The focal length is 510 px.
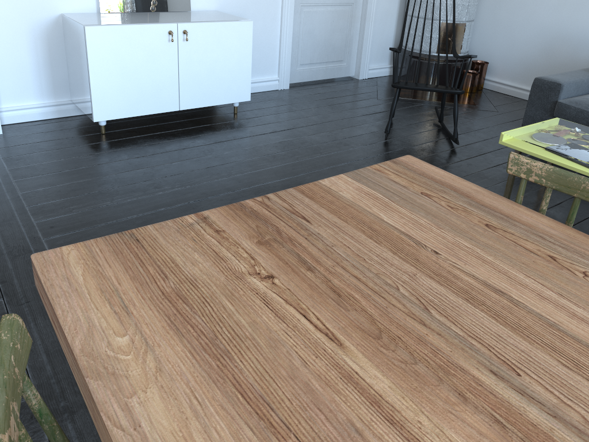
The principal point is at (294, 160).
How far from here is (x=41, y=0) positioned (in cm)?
338

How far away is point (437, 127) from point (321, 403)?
3.62 meters

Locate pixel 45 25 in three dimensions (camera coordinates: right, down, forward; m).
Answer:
(-1.69, -0.92, 3.44)

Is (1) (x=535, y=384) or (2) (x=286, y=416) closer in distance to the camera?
(2) (x=286, y=416)

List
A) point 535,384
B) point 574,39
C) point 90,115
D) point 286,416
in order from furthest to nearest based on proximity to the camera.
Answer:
point 574,39
point 90,115
point 535,384
point 286,416

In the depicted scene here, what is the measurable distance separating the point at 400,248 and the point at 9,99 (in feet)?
10.9

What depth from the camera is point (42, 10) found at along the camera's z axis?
134 inches

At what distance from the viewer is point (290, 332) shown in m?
0.78

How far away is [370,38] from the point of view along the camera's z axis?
5.27m

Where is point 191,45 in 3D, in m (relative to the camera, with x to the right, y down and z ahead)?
(-0.72, -0.80, 3.52)

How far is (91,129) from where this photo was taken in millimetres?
3511

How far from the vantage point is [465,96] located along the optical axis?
16.4 ft

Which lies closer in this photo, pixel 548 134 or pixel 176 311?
pixel 176 311

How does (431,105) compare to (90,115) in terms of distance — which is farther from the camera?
(431,105)

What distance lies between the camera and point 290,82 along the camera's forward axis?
494 centimetres

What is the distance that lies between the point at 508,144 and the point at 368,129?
1.31m

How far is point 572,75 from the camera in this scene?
387 centimetres

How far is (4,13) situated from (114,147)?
3.68ft

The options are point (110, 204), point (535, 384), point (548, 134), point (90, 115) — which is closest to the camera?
point (535, 384)

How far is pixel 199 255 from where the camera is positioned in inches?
37.5

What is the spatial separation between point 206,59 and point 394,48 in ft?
4.40

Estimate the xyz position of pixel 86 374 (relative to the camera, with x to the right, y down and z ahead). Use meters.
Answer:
(-0.28, 0.28, 0.67)

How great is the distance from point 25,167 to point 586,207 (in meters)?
3.21
